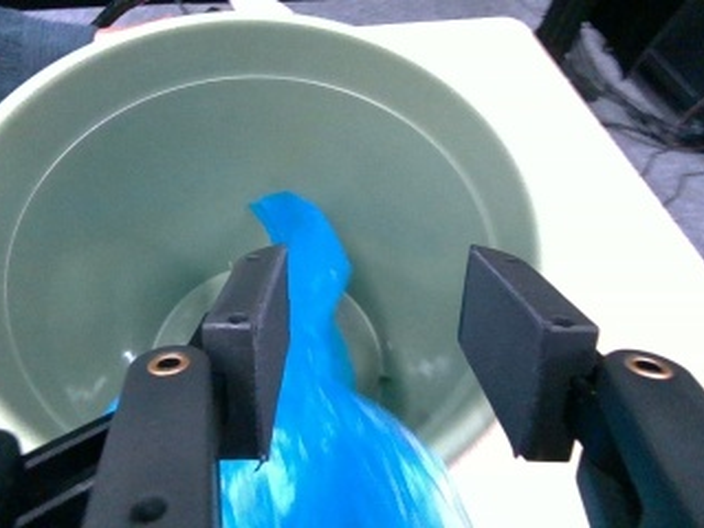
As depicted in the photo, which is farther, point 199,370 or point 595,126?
point 595,126

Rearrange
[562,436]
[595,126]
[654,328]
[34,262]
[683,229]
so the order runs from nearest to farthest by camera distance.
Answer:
[562,436] < [34,262] < [654,328] < [595,126] < [683,229]

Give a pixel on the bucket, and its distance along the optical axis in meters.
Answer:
(82, 199), 0.202 meters

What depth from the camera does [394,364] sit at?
0.27 m

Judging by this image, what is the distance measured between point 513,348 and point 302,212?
174mm

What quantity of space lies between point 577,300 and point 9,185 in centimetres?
39.5

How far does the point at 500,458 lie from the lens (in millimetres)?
328

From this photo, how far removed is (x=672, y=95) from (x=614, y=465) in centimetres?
172.6

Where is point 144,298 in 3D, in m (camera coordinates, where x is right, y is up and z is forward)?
(-0.109, -0.018, 0.244)

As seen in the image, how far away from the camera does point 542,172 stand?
0.48 meters

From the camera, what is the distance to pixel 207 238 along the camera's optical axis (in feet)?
0.86

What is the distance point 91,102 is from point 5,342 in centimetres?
10.0

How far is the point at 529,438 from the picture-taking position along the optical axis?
81 mm

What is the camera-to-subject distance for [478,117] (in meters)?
0.20

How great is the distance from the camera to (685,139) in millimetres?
1481

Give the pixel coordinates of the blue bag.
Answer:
(326, 438)

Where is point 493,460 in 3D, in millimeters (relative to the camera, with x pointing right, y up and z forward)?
(95, -133, 327)

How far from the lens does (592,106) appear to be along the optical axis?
1510mm

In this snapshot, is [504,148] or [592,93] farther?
[592,93]
